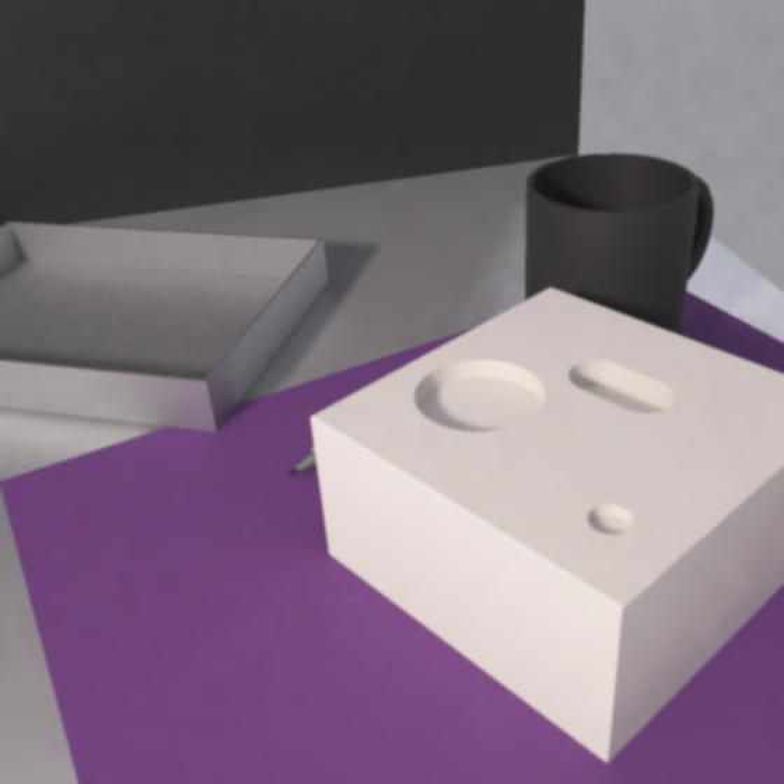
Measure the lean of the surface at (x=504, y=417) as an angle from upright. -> about 90 degrees
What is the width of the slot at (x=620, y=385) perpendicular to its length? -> about 22 mm
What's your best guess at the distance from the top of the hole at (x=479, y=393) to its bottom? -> about 8 mm
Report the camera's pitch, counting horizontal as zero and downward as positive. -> about 33 degrees
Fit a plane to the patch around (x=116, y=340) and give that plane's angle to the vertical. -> about 90 degrees
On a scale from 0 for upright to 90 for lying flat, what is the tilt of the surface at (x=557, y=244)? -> about 0 degrees
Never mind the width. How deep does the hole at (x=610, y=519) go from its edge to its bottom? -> about 4 mm
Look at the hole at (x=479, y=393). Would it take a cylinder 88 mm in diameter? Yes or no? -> no
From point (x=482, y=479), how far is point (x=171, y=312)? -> about 305 mm
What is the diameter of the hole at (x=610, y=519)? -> about 13 mm
